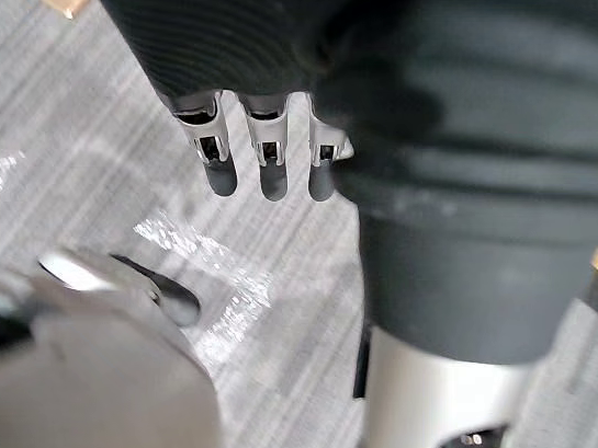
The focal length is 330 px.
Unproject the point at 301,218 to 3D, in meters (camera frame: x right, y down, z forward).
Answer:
(0.004, -0.009, 0.609)

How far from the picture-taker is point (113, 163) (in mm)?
563

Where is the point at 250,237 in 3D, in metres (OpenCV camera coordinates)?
(-0.086, 0.024, 0.587)

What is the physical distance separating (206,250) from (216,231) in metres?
0.04

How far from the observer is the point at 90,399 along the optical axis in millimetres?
132

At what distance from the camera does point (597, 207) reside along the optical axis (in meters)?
0.04

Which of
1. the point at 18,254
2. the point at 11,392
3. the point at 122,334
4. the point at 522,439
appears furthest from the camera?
the point at 522,439

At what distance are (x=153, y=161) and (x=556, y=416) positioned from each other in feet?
3.08

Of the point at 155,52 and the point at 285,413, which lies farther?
the point at 285,413

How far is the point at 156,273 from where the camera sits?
1.806ft

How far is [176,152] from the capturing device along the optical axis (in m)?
0.58

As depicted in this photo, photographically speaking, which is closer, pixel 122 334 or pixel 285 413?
pixel 122 334

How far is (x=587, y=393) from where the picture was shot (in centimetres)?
68.8

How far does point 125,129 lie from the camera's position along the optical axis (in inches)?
22.65

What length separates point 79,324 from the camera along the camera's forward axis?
16.4 centimetres

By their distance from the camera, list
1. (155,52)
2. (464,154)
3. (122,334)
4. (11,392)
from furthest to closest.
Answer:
(122,334) > (11,392) > (155,52) > (464,154)

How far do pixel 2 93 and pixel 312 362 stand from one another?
0.69 metres

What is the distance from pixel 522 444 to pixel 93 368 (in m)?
0.82

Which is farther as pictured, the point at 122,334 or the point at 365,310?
the point at 122,334

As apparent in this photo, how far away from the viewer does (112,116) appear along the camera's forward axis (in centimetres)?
57.5

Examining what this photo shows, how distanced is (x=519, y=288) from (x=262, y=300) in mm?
558

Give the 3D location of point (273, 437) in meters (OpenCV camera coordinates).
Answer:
(-0.044, 0.371, 0.547)

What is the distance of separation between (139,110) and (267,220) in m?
0.29
